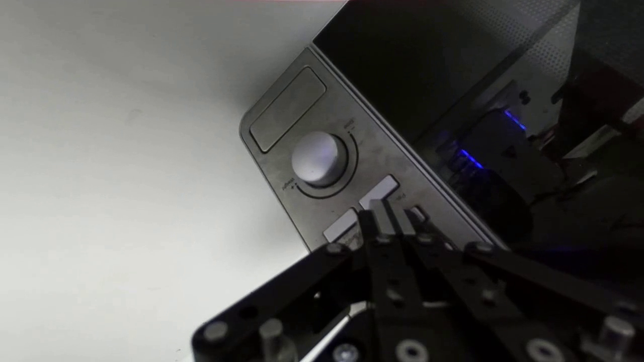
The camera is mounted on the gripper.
I'm trying to figure out if the pale button at [377, 192] or point [77, 165] is closer to the camera. Which? Answer: The pale button at [377, 192]
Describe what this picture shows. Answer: A black robot gripper reaches toward the control panel of a microwave-like appliance with a dark, glossy front, beside a pale surface.
Quick one: depth of point [274, 18]? Answer: 21.5 cm
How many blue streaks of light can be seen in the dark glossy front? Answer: There are two blue streaks of light.
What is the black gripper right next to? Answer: The appliance's control panel
Let me know the depth of the round knob at [317, 158]. Answer: 19.1 cm
Estimate the distance from the camera to point [483, 181]. Answer: 16.2 cm
